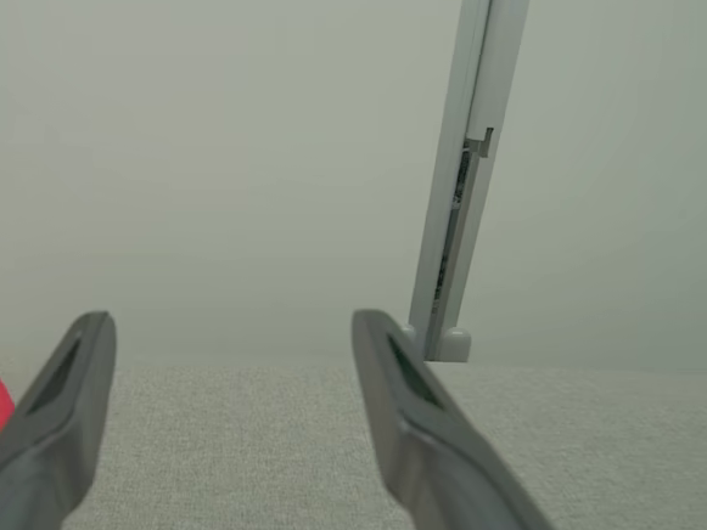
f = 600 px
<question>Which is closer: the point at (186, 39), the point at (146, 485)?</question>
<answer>point at (146, 485)</answer>
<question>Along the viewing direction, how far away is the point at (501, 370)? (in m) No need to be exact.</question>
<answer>0.49</answer>
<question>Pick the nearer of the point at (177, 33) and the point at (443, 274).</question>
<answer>point at (177, 33)</answer>
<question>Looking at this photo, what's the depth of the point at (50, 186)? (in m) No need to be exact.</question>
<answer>0.66</answer>
